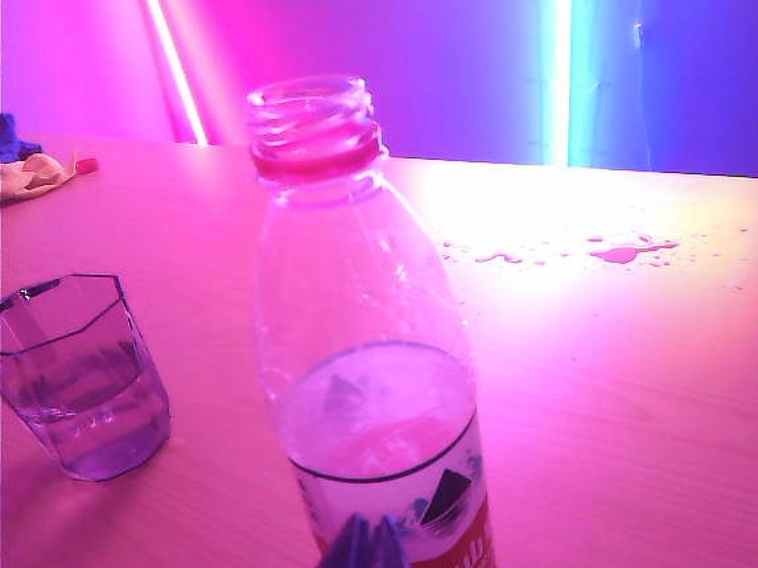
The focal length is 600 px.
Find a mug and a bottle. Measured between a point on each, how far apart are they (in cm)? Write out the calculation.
Mug: pixel (83, 375), depth ≈ 31.7 cm
Bottle: pixel (363, 375), depth ≈ 16.6 cm
Offset in the image plane ≈ 16.4 cm
Depth offset = 31.7 - 16.6 = 15.1 cm
Distance = √(offset in the image plane² + depth offset²) = √(16.4² + 15.1²) = 22.3 cm
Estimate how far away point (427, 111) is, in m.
2.022
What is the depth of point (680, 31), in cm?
157.5
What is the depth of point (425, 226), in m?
0.599
